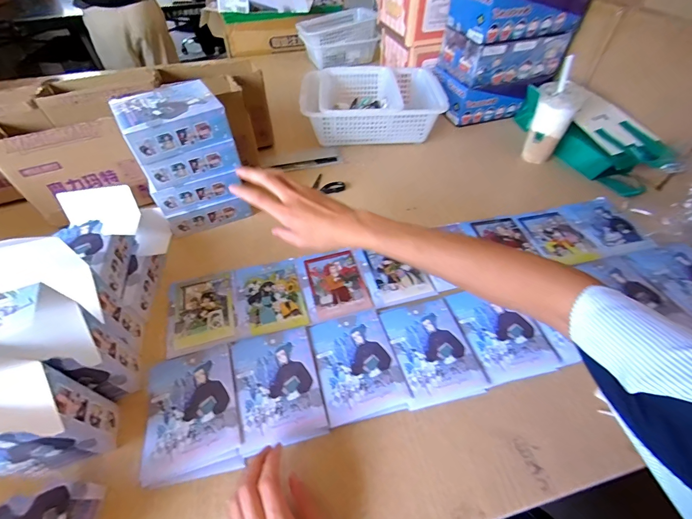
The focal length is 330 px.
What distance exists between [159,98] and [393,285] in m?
0.490

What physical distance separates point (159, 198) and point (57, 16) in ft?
7.433

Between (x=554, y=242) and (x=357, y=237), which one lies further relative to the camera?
(x=554, y=242)

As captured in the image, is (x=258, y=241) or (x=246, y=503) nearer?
(x=246, y=503)

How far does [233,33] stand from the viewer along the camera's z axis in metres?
1.151

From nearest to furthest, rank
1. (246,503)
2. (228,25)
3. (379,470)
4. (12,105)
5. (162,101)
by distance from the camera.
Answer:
(246,503)
(379,470)
(162,101)
(12,105)
(228,25)

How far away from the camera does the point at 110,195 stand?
56.8 cm

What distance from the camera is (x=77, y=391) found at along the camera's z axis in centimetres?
36.9

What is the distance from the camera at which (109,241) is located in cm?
48.5

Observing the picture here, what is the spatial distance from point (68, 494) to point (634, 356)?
1.788ft

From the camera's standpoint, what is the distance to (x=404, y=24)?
0.830m

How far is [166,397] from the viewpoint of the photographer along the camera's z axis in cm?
43.0

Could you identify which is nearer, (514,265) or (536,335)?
(514,265)

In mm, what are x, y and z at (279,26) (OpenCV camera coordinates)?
(-231, -812, 1131)

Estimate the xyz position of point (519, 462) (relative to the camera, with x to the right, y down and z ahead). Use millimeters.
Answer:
(206, 241, 386)

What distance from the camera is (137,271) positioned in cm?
51.6

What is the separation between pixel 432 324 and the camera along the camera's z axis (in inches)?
19.06

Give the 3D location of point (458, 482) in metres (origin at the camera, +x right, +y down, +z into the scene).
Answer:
(0.131, 0.259, 0.378)

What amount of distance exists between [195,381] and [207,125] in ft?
1.274

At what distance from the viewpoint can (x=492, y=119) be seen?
0.869 metres

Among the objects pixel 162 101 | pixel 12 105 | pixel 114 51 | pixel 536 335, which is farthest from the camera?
pixel 114 51

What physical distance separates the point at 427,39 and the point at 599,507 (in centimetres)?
101.5

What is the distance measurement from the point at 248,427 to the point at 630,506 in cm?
48.9
